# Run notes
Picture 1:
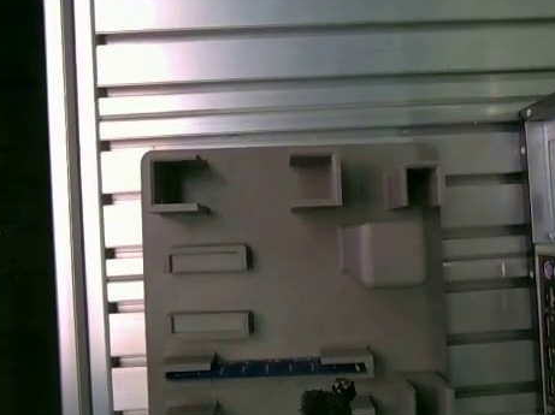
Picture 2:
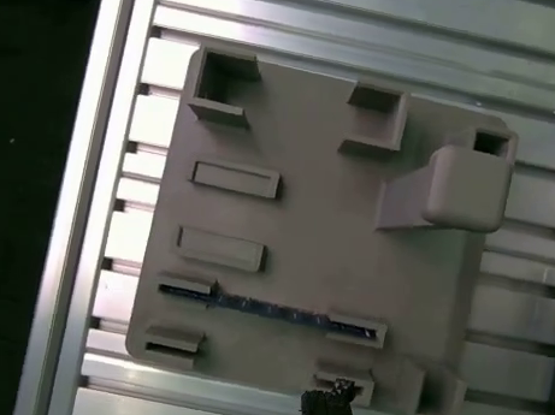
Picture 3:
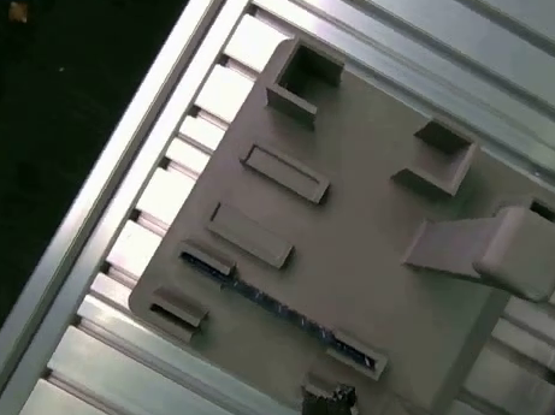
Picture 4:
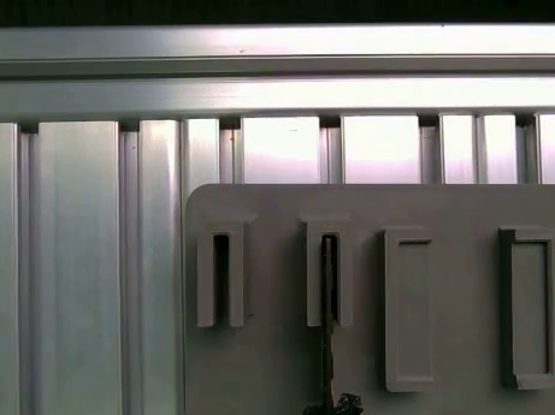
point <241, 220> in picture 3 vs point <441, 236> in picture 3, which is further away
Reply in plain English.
Point <241, 220> in picture 3, I'd say.
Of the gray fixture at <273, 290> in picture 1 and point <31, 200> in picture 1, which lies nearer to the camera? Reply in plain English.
Pretty sure it's the gray fixture at <273, 290> in picture 1.
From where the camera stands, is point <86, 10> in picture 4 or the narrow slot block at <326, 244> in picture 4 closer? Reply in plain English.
Closer: the narrow slot block at <326, 244> in picture 4
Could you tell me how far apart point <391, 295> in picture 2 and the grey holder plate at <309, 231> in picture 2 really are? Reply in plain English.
Close to 7 cm.
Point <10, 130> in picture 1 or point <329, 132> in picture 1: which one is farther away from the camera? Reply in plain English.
Point <10, 130> in picture 1, it's more distant.
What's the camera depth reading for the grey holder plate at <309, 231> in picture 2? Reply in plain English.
The grey holder plate at <309, 231> in picture 2 sits about 31 cm away.
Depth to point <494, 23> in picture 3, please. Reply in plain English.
Close to 32 cm.
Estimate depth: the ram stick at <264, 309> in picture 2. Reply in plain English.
It's 30 cm away.
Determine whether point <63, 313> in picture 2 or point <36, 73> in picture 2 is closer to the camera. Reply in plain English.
Point <63, 313> in picture 2 is in front.
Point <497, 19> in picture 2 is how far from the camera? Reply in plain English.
Its depth is about 32 cm.
